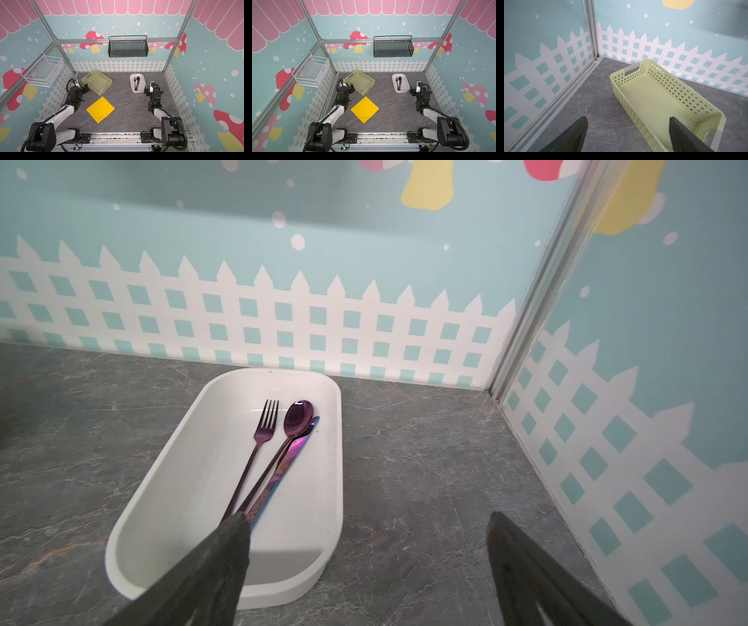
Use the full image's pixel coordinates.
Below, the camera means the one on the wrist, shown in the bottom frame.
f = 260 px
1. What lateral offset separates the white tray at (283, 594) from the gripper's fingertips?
5.8 centimeters to the left.
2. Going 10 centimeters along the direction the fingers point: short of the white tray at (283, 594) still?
No.
